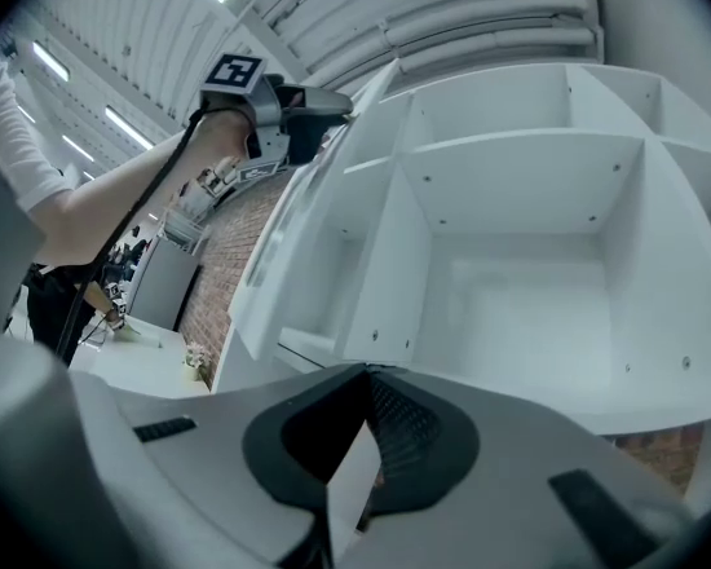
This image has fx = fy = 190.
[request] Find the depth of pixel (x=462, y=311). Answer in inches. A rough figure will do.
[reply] Roughly 14in from the viewpoint.
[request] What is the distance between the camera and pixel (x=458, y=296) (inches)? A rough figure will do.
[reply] That's 15in.
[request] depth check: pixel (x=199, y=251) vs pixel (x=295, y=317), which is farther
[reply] Pixel (x=199, y=251) is deeper.
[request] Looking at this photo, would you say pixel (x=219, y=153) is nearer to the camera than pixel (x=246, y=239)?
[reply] Yes
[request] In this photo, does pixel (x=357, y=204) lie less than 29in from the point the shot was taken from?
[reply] Yes
